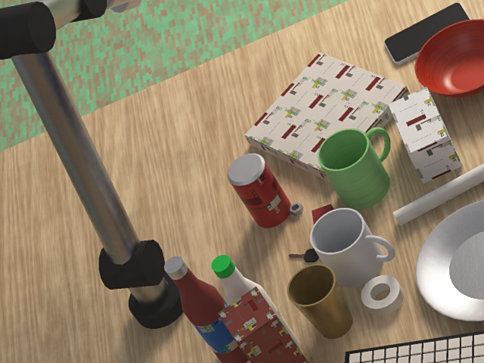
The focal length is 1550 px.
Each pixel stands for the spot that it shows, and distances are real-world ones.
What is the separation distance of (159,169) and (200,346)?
16.65 inches

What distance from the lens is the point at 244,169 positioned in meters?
2.470

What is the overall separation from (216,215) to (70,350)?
13.03 inches

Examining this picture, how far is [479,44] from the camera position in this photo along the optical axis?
258.9 centimetres

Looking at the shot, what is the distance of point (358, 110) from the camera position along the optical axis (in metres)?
2.588

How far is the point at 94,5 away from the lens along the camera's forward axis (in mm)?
2409

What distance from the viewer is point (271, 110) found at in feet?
8.786

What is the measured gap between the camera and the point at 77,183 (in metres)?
2.337

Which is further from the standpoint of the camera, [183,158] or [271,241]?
[183,158]

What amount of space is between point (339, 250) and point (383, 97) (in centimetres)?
30.1

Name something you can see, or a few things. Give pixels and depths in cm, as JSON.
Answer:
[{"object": "mug", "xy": [355, 166], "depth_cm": 241.1}]

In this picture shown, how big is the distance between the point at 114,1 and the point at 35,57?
29.8 centimetres

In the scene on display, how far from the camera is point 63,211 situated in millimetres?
2773

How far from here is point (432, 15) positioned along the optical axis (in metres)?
2.691

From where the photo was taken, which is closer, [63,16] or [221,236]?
[63,16]

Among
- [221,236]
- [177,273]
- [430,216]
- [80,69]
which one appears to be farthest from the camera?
[80,69]

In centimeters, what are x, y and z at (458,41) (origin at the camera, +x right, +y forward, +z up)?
(36.5, 260.0, 23.6)

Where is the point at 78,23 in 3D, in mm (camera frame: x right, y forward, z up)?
(-503, 4747, 484)
